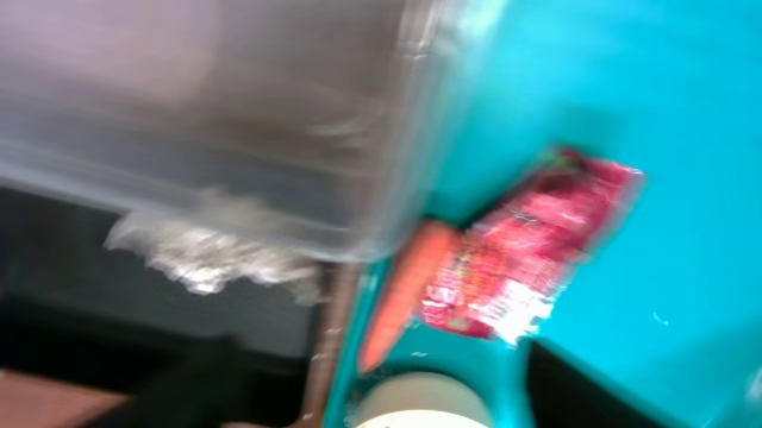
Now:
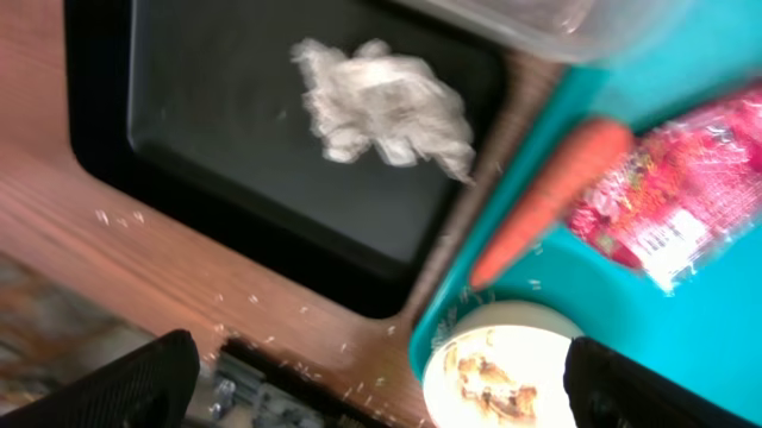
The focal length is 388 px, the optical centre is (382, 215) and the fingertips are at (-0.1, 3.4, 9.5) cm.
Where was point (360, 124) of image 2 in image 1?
[212, 263]
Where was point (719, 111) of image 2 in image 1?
[515, 202]
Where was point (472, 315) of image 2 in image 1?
[371, 393]
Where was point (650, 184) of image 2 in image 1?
[478, 270]
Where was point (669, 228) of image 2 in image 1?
[505, 297]
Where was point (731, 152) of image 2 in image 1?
[534, 231]
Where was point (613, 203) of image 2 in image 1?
[453, 292]
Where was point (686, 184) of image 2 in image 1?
[509, 260]
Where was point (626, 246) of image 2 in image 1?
[476, 319]
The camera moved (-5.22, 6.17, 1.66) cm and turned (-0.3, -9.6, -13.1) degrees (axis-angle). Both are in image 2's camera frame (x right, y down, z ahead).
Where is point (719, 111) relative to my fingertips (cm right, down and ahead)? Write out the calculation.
In image 1: (515, 202)
Lens distortion: small
Corrected for the turn = (515, 202) rotated by (0.3, 9.6, 13.1) degrees = (592, 240)
Disparity in y = 240 - 111 = 129 px
Pixels from centre = 240 - 215 = 25 px
Depth = (focal length × move down - pixels from centre × move ahead) / disparity = (388 × 6.17 - 25 × 1.66) / 129 = (2393.96 - 41.5) / 129 = 2352.46 / 129 = 18.2 cm
Right of the camera ≈ 16.1 cm
Down from the camera ≈ -5.0 cm
From the fingertips = (right, down, depth) - fingertips = (16.1, -5.0, 18.2) - (-0.1, 3.4, 9.5) = (16.2, -8.4, 8.7) cm
Between the fingers? no
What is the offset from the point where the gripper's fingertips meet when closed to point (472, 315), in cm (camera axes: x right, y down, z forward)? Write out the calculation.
In image 1: (371, 393)
Lens distortion: small
Corrected for the turn = (371, 393) rotated by (0.3, 9.6, 13.1) degrees = (396, 391)
Disparity in x = 396 - 472 = -76 px
Pixels from centre = 396 - 382 = 14 px
Depth = (focal length × move right - pixels from centre × move ahead) / disparity = (388 × (-5.22) - 14 × 1.66) / (-76) = (-2025.36 - 23.24) / (-76) = -2048.6 / (-76) = 27.0 cm
Right of the camera = (x - centre x) × depth / focal length = (472 - 382) × 27.0 / 388 = 6.3 cm
Down from the camera = (y - centre y) × depth / focal length = (315 - 215) × 27.0 / 388 = 7.0 cm
From the fingertips = (right, down, depth) - fingertips = (6.3, 7.0, 27.0) - (-0.1, 3.4, 9.5) = (6.4, 3.6, 17.5) cm
Between the fingers? no
